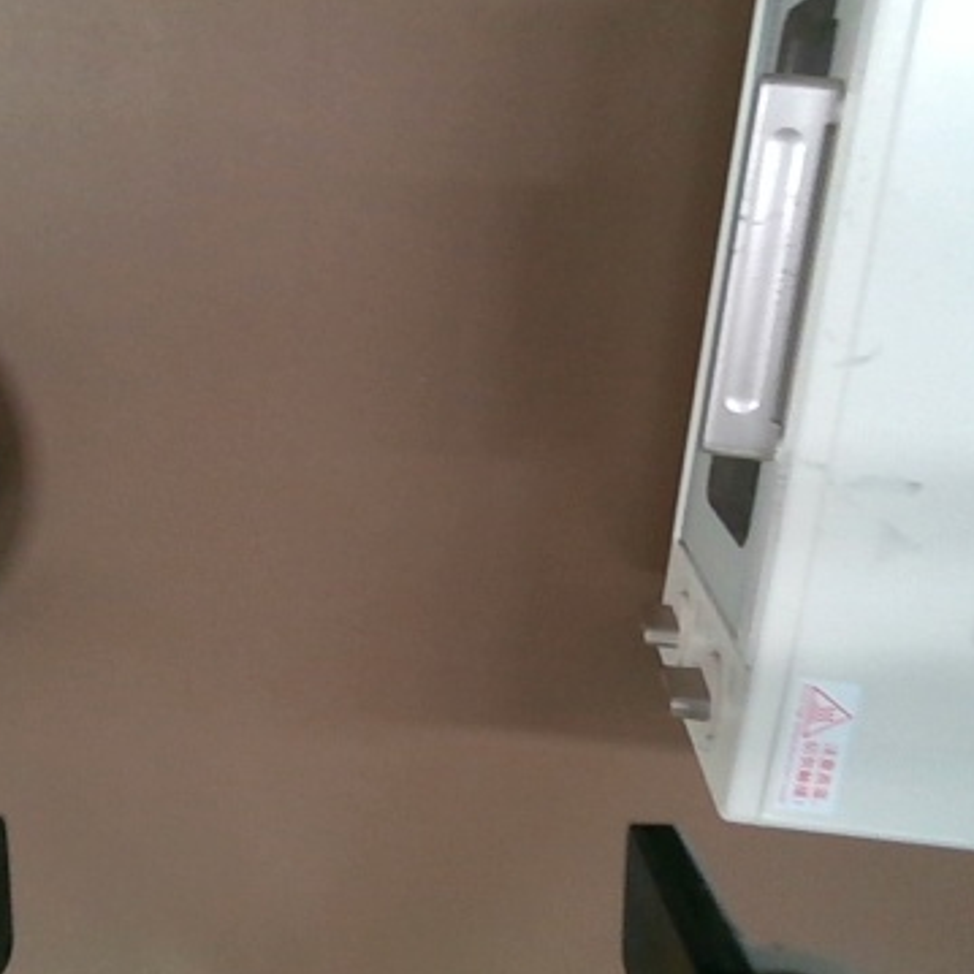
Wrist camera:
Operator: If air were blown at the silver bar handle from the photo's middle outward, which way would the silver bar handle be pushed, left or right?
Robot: Right
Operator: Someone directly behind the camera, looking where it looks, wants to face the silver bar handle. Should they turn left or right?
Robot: Right
